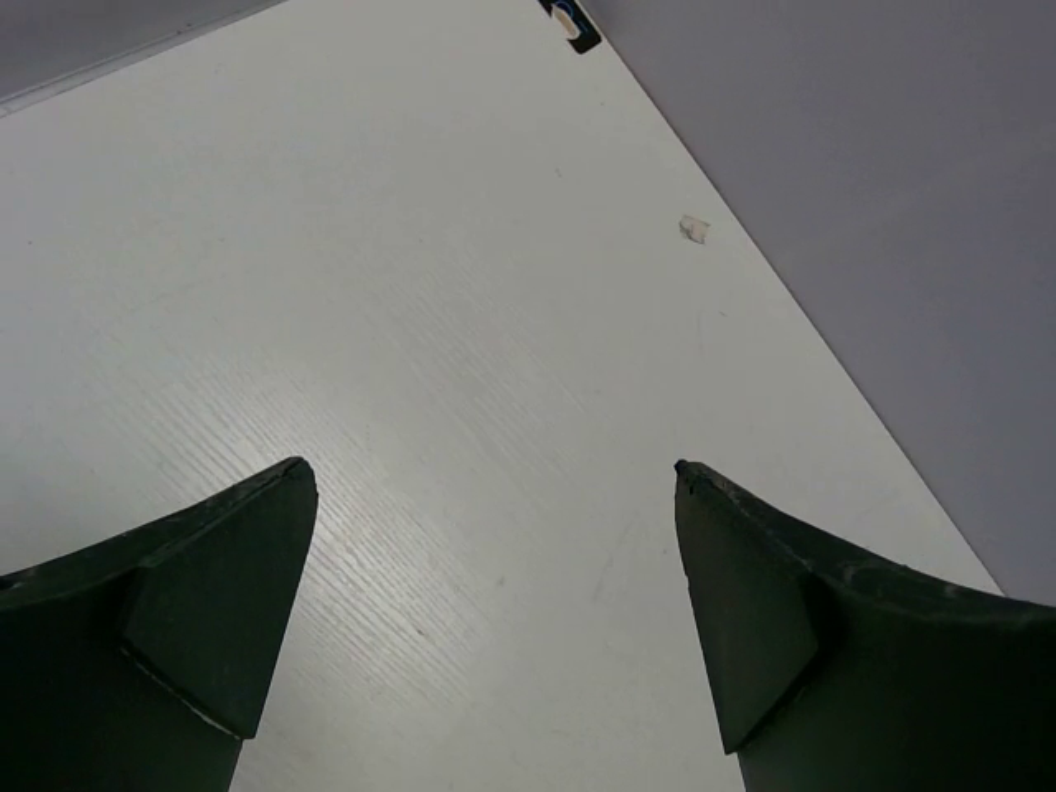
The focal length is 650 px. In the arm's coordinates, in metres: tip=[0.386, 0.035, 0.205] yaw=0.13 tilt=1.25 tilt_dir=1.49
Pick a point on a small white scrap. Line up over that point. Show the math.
Small white scrap: pixel (697, 230)
Spot straight below the gripper: (290, 540)
Offset right in the picture ~ 0.271 m
Offset up in the picture ~ 0.247 m
Picture right, in the arm's axes = (cos(yaw), sin(yaw)) = (cos(0.13), sin(0.13)) = (0.992, 0.130)
Picture up, in the arm's axes = (-sin(yaw), cos(yaw)) = (-0.130, 0.992)
Move = offset right * picture right + offset up * picture up = 0.271 * (0.992, 0.130) + 0.247 * (-0.130, 0.992) = (0.237, 0.280) m
Goal = tip + move = (0.386, 0.035) + (0.237, 0.280) = (0.623, 0.315) m
Length of the move = sqrt(0.237**2 + 0.280**2) = 0.367 m
Lined up before moving (within 0.02 m)? 0.367 >= 0.02, so no
